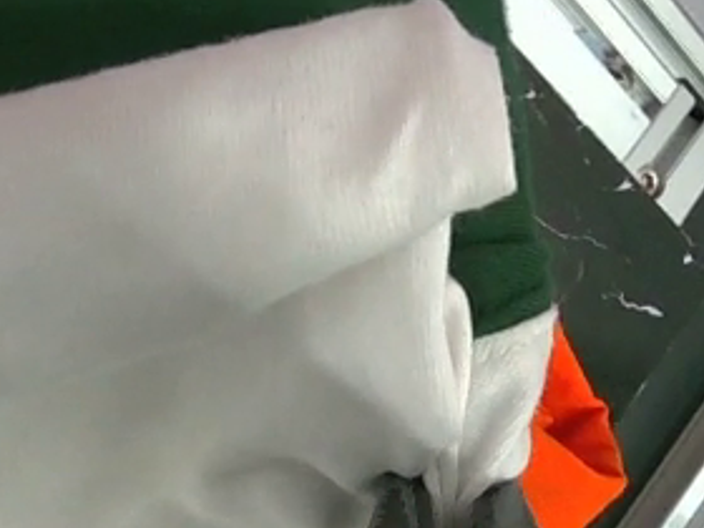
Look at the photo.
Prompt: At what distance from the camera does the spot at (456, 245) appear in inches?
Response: I'd estimate 5.8 inches.

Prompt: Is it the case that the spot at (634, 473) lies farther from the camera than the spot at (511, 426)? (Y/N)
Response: Y

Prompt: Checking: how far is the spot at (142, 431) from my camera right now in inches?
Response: It's roughly 6.2 inches from the lens.

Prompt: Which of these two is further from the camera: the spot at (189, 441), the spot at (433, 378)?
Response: Farther: the spot at (189, 441)

